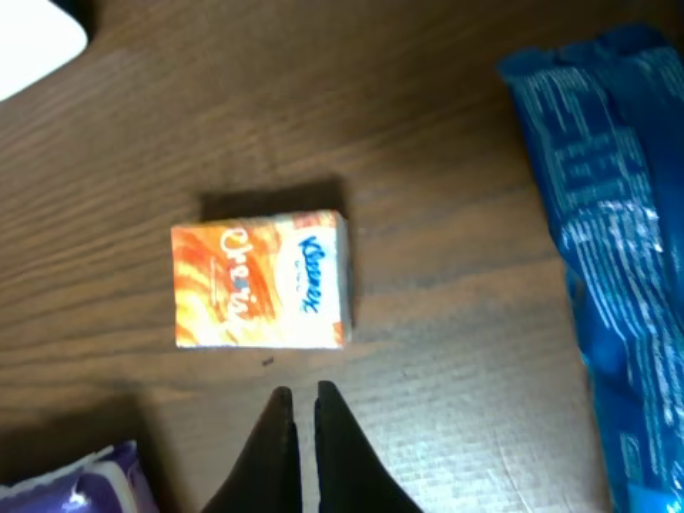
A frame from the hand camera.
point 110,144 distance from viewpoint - 9 in
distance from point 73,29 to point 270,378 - 8 in
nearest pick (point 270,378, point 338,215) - point 338,215
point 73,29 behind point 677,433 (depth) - 2 in
